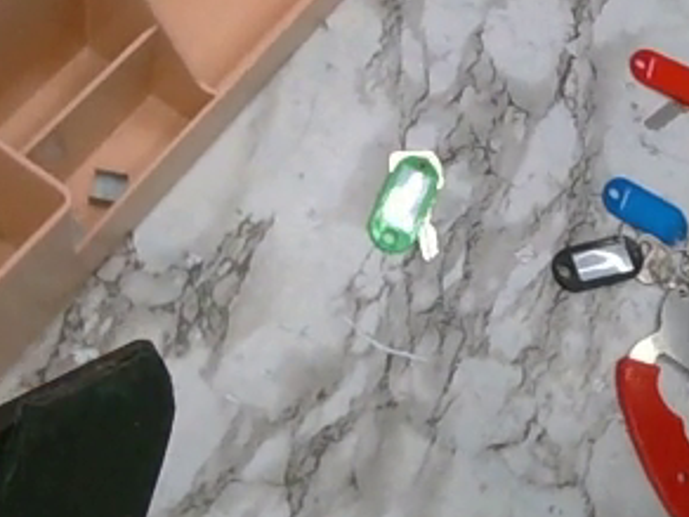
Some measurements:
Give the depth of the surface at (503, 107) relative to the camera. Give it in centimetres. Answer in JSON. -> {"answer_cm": 44.7}
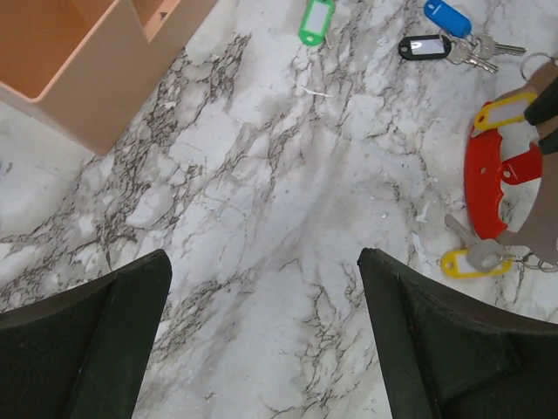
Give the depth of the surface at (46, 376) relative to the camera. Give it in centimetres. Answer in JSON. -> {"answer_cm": 7.0}
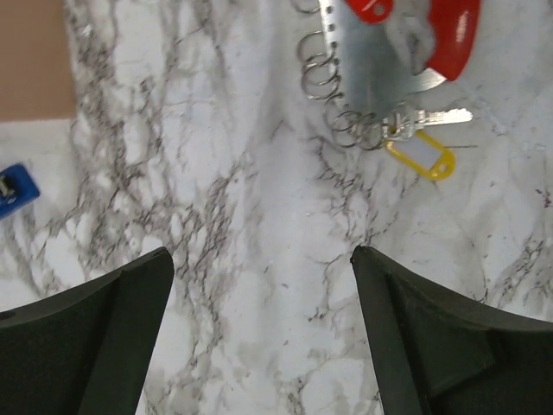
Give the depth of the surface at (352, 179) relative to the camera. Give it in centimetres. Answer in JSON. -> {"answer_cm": 23.6}
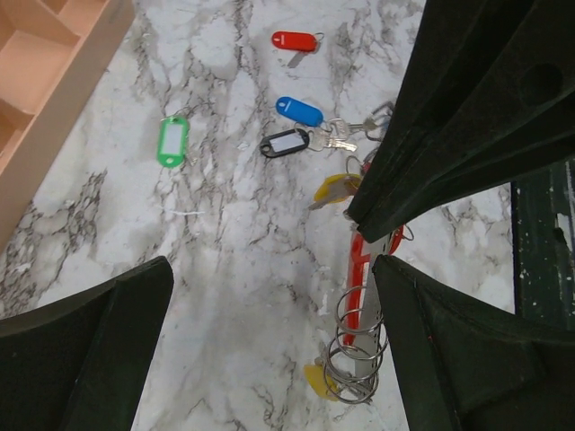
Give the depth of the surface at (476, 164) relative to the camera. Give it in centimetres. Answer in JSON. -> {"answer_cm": 11.2}
